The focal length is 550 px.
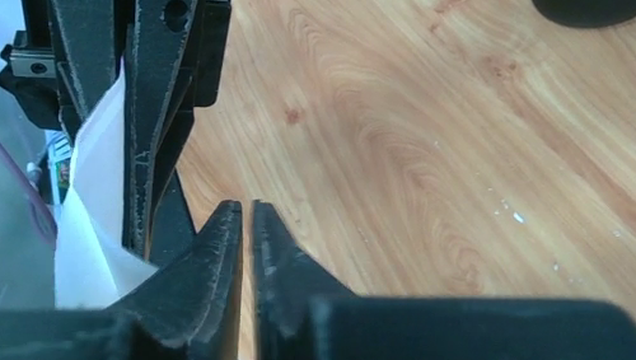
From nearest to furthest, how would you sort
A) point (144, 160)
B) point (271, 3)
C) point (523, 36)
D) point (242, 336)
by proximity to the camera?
1. point (242, 336)
2. point (144, 160)
3. point (523, 36)
4. point (271, 3)

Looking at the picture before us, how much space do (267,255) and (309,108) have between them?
37.9 centimetres

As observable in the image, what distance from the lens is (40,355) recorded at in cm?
3.1

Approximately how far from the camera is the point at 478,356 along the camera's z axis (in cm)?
3.4

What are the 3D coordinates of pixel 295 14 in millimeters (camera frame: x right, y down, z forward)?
(-23, -165, 539)

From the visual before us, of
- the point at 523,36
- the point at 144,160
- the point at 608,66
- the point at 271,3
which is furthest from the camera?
the point at 271,3

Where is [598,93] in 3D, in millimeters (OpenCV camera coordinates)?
(192, -61, 399)

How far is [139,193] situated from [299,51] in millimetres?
379

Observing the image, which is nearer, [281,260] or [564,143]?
[281,260]

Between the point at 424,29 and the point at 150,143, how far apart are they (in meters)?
0.370

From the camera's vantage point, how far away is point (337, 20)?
1.690 feet

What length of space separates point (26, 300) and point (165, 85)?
0.402m

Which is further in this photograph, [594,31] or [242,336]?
[594,31]

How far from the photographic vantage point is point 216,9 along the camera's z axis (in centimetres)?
18.2

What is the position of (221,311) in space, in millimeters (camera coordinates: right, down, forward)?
(-14, 19, 78)

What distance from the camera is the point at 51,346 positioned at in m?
0.032

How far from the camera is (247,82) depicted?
514 millimetres

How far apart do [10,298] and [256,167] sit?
10.06 inches

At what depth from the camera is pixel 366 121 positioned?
1.471 ft

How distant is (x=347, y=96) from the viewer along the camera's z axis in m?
0.468

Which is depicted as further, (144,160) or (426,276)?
(426,276)

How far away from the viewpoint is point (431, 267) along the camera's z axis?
375 millimetres
